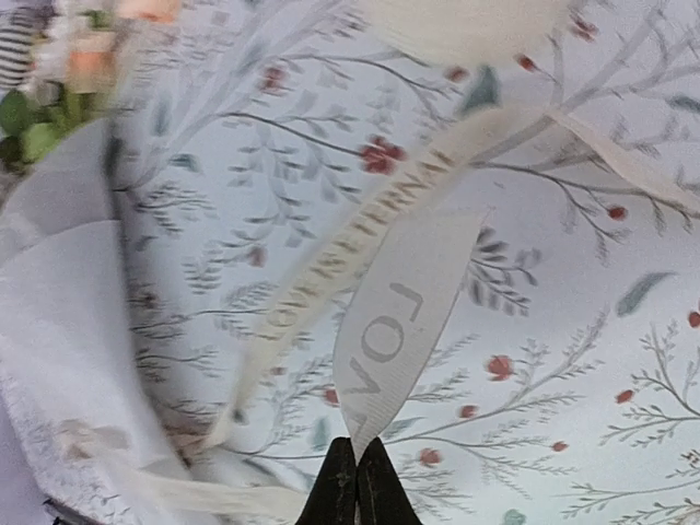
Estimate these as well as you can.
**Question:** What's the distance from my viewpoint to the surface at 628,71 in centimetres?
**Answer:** 11.2

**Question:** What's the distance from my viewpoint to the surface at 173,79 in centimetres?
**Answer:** 20.6

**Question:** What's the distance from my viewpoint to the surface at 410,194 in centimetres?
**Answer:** 14.8

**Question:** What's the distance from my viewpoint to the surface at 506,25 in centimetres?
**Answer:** 12.8

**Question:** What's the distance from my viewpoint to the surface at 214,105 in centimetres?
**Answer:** 19.2

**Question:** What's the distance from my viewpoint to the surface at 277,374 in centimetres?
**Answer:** 18.7

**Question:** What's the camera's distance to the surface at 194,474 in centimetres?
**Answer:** 22.7

